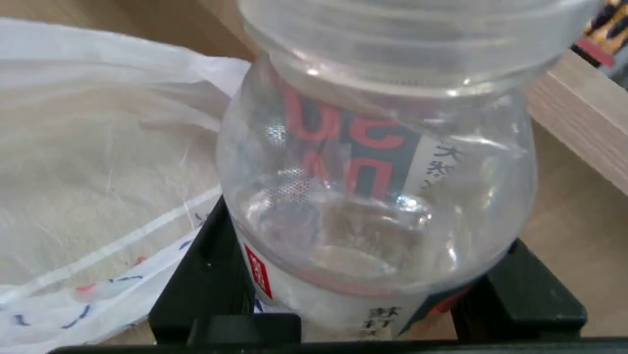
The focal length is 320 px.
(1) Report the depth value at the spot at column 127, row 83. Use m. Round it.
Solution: 0.29
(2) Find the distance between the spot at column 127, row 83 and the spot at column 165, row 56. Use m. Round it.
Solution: 0.05
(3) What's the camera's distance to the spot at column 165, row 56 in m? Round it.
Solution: 0.27
